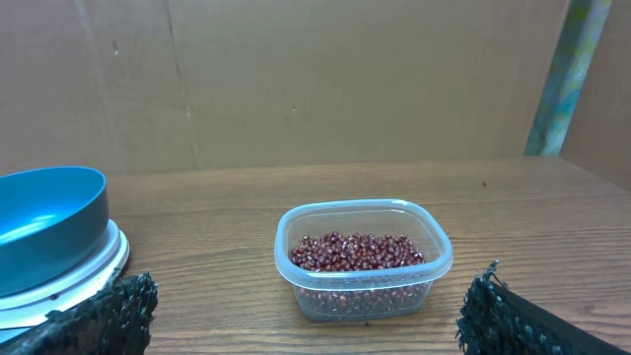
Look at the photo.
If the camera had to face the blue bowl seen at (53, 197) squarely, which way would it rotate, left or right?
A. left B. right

A

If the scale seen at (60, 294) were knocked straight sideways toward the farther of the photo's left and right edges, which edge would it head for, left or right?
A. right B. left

A

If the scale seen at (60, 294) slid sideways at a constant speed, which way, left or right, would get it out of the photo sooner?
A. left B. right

A

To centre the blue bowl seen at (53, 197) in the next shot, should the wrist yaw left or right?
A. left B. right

A

